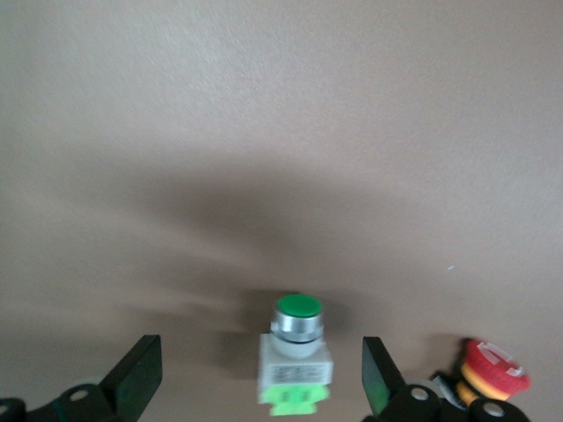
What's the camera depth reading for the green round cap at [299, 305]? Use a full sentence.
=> The scene depth at the green round cap at [299, 305] is 19.4cm.
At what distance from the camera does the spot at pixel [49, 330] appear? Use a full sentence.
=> From the lens, the spot at pixel [49, 330] is about 18.8cm away.
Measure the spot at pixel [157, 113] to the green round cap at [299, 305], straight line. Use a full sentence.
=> From the spot at pixel [157, 113] to the green round cap at [299, 305] it is 12.7cm.
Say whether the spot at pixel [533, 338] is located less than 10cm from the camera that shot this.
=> no
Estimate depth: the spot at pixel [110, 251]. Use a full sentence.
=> The camera sees the spot at pixel [110, 251] at a depth of 18.2cm.
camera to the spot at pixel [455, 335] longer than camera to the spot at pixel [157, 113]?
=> yes
